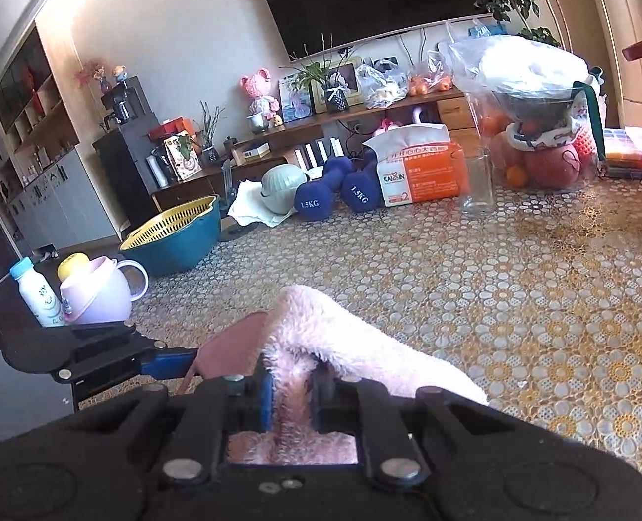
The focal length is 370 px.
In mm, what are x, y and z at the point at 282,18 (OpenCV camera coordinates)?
(-190, -1357, 1739)

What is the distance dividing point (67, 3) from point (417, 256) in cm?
368.4

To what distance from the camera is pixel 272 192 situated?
0.621 m

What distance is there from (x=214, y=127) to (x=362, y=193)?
7.076 feet

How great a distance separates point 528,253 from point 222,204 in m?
0.485

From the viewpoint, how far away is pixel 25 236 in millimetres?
3838

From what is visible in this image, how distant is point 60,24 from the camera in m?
2.191

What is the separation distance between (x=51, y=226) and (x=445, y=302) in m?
4.386

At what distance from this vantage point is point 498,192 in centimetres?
48.2

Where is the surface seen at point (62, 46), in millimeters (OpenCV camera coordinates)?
(-2225, -1948, 2261)

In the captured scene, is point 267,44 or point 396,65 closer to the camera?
point 396,65

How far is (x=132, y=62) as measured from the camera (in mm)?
2272

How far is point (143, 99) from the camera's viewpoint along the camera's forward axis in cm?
239.9

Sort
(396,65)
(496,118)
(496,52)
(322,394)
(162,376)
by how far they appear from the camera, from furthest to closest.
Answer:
(396,65) → (496,118) → (496,52) → (162,376) → (322,394)

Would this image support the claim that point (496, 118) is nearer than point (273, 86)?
Yes

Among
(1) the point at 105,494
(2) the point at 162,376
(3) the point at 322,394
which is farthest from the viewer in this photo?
(2) the point at 162,376

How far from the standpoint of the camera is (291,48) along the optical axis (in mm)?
1819

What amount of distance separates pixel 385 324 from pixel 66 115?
340.6 centimetres

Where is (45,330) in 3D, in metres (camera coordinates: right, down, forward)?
(-0.160, 0.040, 0.170)

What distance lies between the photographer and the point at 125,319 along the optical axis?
0.473 meters

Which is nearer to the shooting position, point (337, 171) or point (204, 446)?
point (204, 446)

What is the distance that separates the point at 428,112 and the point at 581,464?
69.67 inches

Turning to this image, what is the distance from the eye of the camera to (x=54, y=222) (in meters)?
3.293
